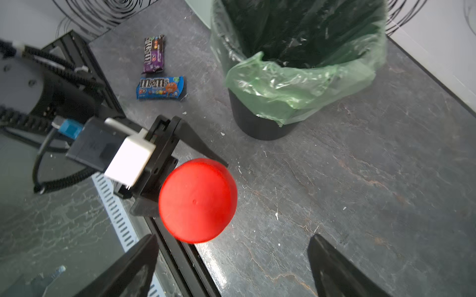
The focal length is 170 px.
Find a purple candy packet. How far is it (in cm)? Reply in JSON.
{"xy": [154, 42], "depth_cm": 47.6}
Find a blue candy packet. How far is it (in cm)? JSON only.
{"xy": [154, 88], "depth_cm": 44.6}
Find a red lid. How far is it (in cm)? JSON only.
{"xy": [199, 194], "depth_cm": 13.9}
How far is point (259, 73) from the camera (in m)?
0.168
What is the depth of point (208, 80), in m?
0.459
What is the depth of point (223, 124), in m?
0.429
